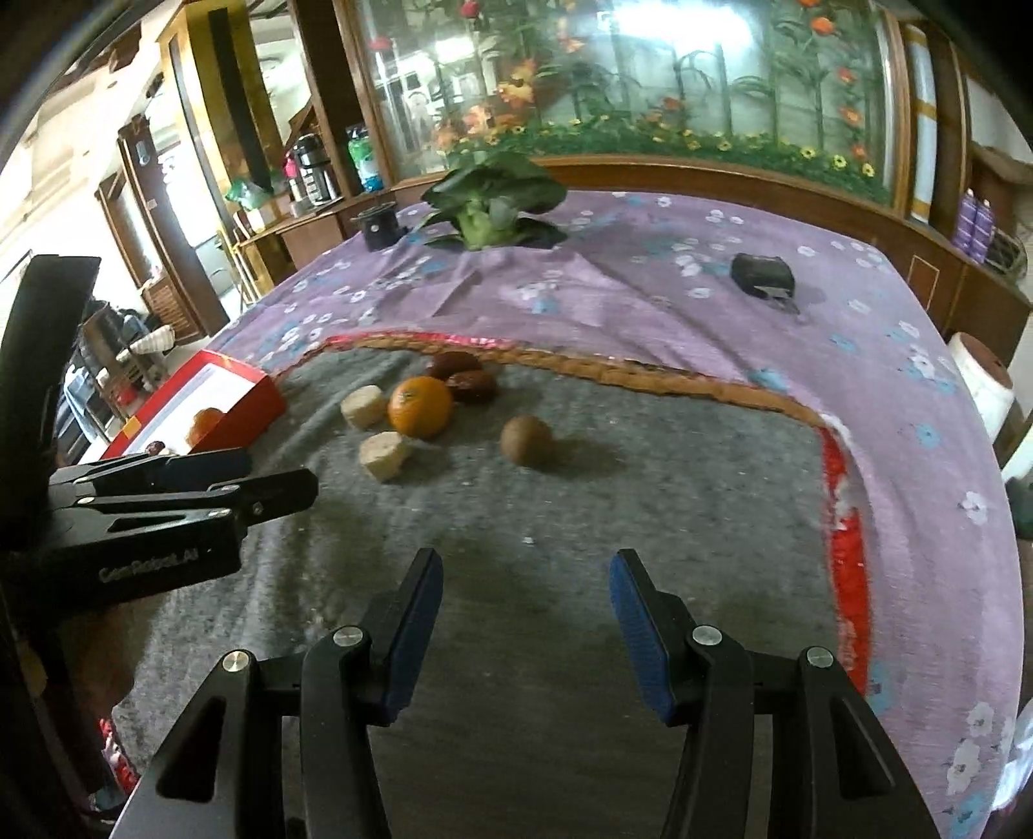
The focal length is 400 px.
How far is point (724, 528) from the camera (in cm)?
14.8
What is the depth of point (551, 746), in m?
0.109
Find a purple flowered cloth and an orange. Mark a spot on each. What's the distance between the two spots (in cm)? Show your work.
Purple flowered cloth: at (561, 298), depth ≈ 27.8 cm
Orange: at (421, 403), depth ≈ 19.6 cm
Gap in the image plane ≈ 12.2 cm
Depth gap = 27.8 - 19.6 = 8.2 cm
Total distance = √(gap in the image plane² + depth gap²) = √(12.2² + 8.2²) = 14.7 cm
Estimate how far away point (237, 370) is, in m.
0.300
